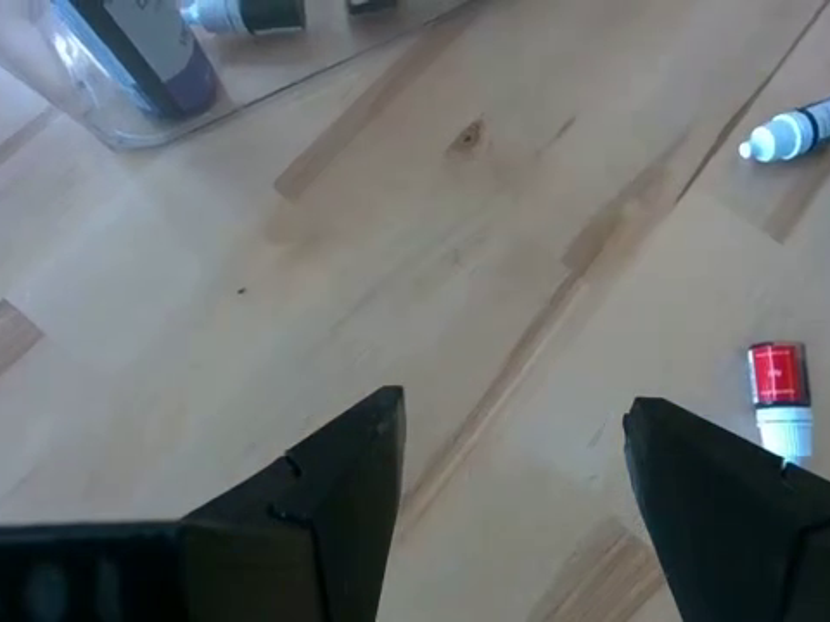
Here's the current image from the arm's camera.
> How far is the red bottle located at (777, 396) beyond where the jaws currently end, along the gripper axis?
8.8 cm
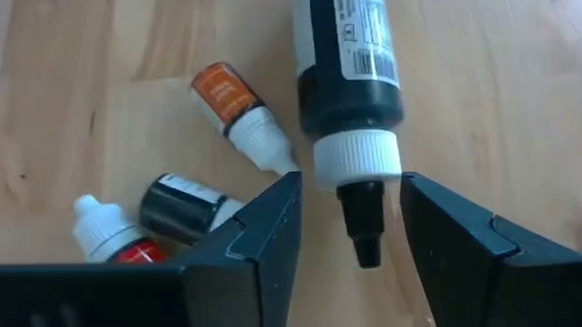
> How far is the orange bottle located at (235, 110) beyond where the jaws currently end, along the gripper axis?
1.7 cm
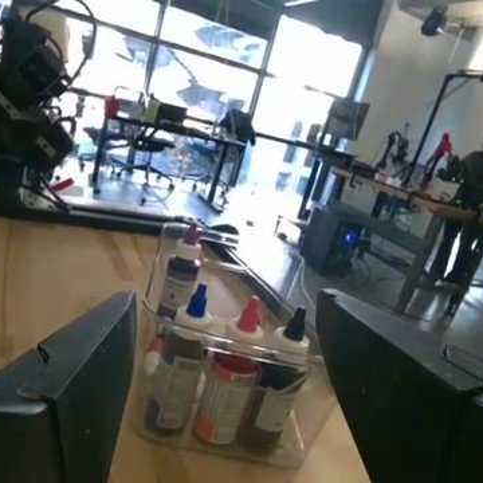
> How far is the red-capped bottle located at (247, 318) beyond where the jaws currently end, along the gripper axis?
18.1 cm
